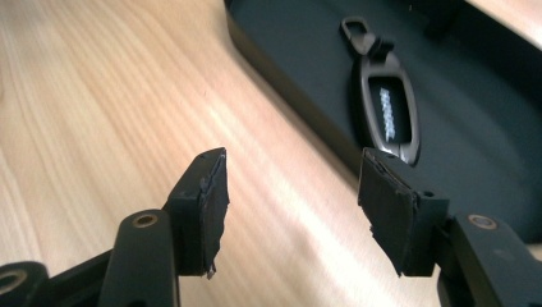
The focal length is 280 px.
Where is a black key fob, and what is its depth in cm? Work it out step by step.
Pixel: (385, 110)
Edge pixels: (351, 94), (411, 87)
Span in pixels = sqrt((411 - 351)^2 + (94 - 87)^2) = 60 px
Physical span: about 4.0 cm
Depth = focal length * physical span / span in pixels = 280 * 4.0 / 60 = 18.7 cm
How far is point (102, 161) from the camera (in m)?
0.183
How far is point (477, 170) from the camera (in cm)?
18.2
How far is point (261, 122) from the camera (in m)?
0.197
